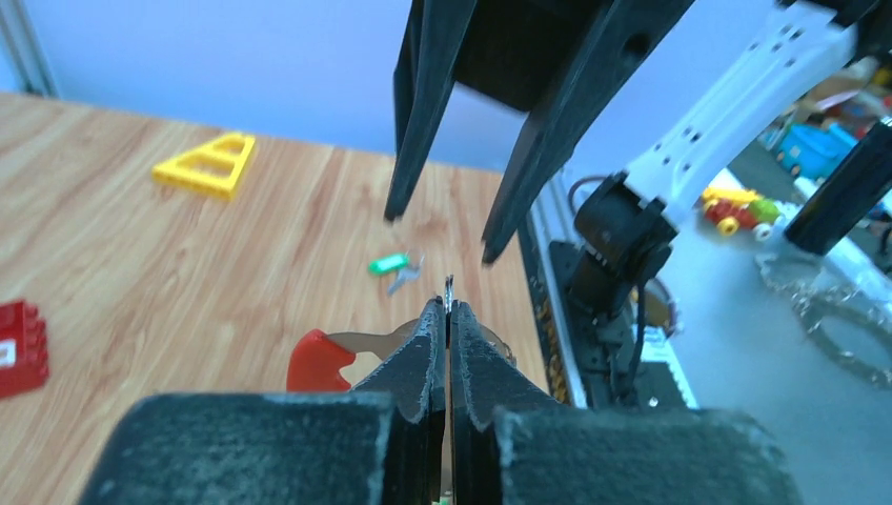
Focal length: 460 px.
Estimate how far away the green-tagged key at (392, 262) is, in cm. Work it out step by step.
Real size ≈ 4.8 cm
Edge pixels: (369, 270), (409, 258)
Size in pixels = √((409 - 369)² + (270 - 258)²) = 42 px
Distance from the camera = focal length × real size / size in pixels = 460 × 4.8 / 42 = 52.6 cm
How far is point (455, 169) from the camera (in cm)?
68.9
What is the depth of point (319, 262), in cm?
48.7
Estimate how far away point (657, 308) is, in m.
0.539
